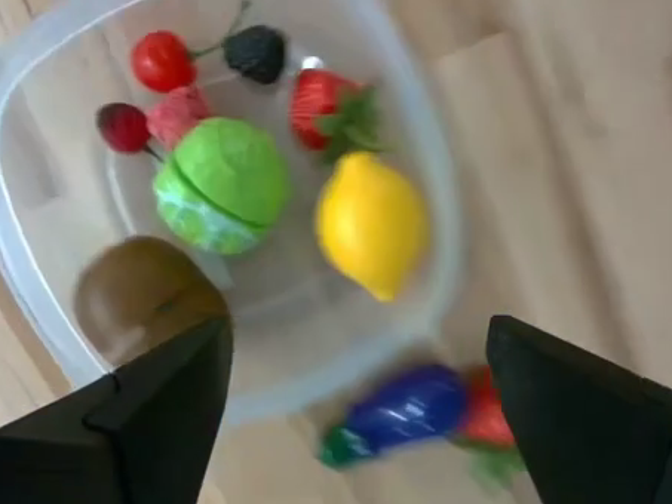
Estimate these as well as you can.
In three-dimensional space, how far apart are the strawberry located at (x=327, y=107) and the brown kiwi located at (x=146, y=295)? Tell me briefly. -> Roughly 0.100 meters.
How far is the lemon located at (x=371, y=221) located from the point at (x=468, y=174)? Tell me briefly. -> About 0.065 meters, straight-line.
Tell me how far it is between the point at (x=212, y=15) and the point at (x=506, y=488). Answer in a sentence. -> My estimate is 0.262 meters.
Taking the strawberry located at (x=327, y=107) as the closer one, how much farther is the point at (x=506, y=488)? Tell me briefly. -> by 0.053 meters
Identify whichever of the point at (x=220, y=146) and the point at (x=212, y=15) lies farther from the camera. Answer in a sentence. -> The point at (x=212, y=15) is the more distant one.
